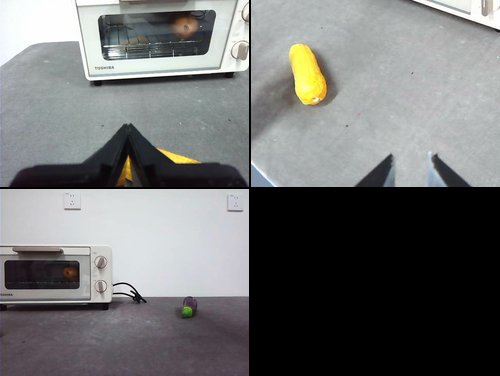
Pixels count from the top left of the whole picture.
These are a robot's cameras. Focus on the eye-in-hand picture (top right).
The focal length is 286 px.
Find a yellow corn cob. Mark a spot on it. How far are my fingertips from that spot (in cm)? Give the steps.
Where the fingertips would meet: pixel (414, 160), depth ≈ 13.4 cm
Yellow corn cob: pixel (307, 74), depth ≈ 44.5 cm
Forward = object depth − fingertip depth = 44.5 − 13.4 = 31.1 cm
Right of the fingertips ≈ -16.7 cm
Down from the fingertips ≈ -7.4 cm
Straight-line distance = √(forward² + right² + down²) = √(31.1² + (-16.7)² + (-7.4)²) = 36.1 cm
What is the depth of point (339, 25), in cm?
55.1
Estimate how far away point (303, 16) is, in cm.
57.7
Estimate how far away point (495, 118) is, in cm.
41.1
